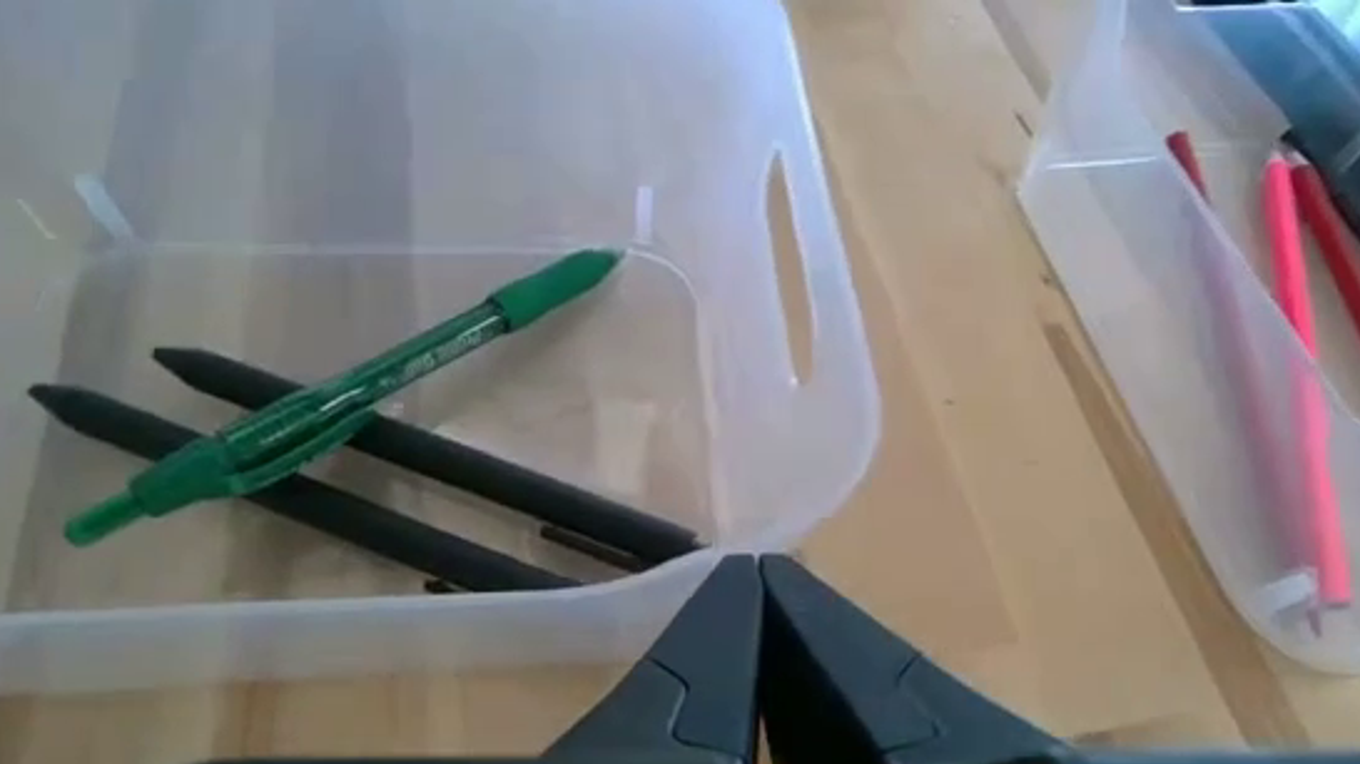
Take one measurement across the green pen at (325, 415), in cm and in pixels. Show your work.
True size ≈ 14.6 cm
Edge pixels: (74, 544), (617, 266)
Size in pixels = √((617 - 74)² + (544 - 266)²) = 610 px
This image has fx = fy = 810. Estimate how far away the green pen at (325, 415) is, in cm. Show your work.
Distance = focal length · true size / size in pixels = 810 · 14.6 / 610 = 19.4 cm
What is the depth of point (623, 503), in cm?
19.6
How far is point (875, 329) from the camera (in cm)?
23.2
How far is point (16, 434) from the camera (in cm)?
19.0
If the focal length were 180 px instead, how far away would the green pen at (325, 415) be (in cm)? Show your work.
Distance = focal length · true size / size in pixels = 180 · 14.6 / 610 = 4.3 cm
